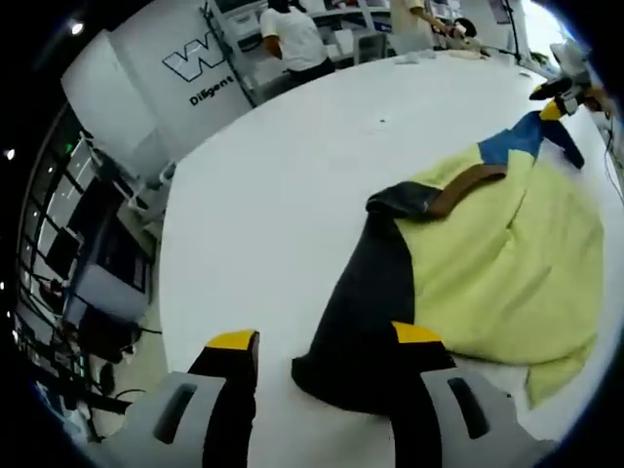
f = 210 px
Question: What depth would a depth sensor at the camera report for the brown collar at [468, 185]? In m, please.
Answer: Approximately 0.180 m.

Question: please estimate depth for the black sleeve at [366, 312]
In m, please.
Answer: Approximately 0.140 m.

Question: Tell me if the white table at [292, 195] is farther away than pixel [466, 364]. Write 1 for yes and 0 for no.
Answer: 1

